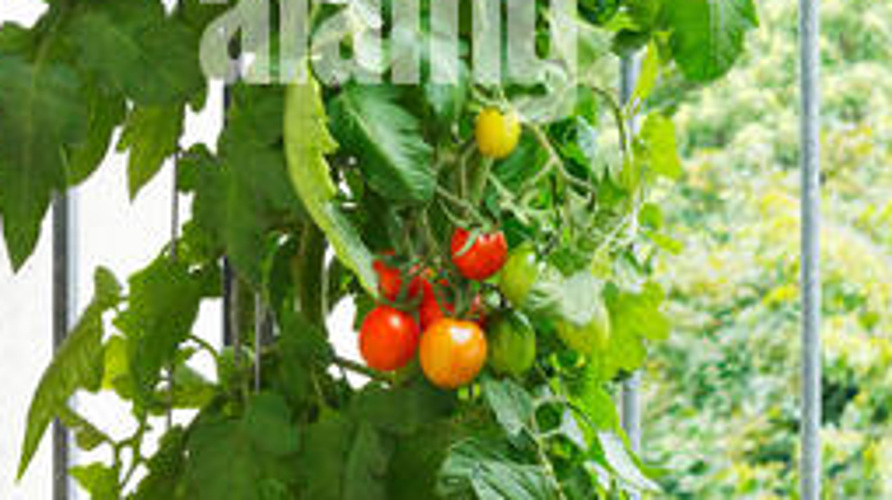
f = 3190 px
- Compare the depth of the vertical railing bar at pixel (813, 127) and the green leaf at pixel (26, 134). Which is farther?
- the vertical railing bar
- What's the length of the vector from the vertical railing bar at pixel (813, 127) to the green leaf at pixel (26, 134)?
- 0.561m
